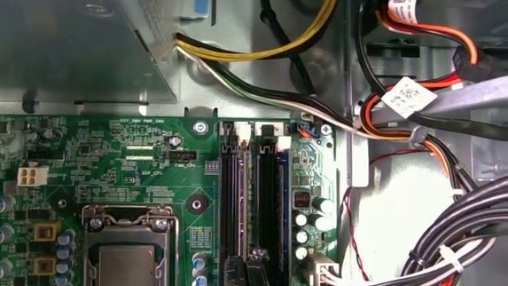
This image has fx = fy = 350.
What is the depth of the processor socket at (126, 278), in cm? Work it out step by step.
True size ≈ 3.1 cm
Endpoints: (97, 278), (155, 278)
Apparent size = 155 - 97 = 58 px
Depth = focal length · true size / apparent size = 350 · 3.1 / 58 = 18.7 cm
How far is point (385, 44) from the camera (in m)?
0.21
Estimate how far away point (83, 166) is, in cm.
19.8
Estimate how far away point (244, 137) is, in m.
0.20
